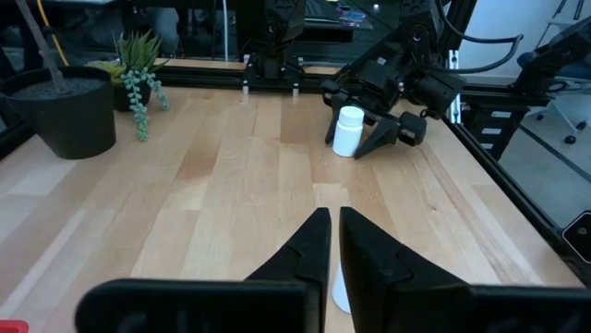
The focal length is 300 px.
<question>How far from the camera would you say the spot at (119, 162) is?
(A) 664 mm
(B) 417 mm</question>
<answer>(B)</answer>
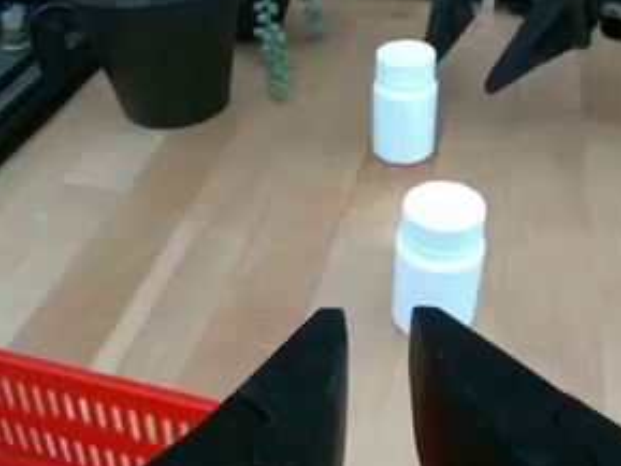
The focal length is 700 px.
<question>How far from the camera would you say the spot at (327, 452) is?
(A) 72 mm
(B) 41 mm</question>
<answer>(A)</answer>
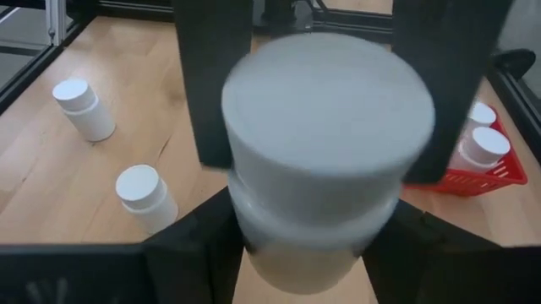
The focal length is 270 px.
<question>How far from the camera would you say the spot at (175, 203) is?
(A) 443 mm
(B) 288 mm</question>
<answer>(B)</answer>
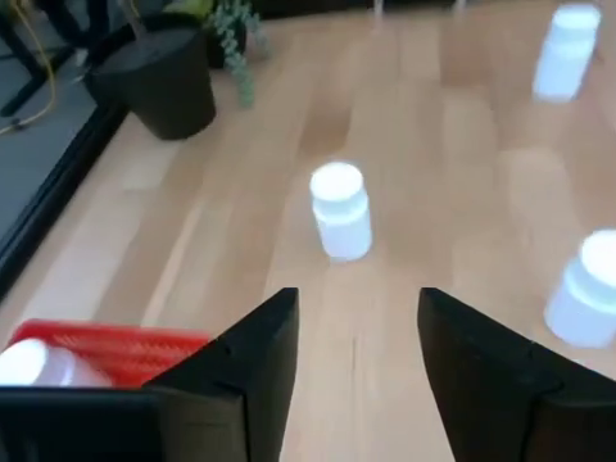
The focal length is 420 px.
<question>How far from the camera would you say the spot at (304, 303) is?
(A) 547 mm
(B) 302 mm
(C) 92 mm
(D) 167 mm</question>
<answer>(B)</answer>
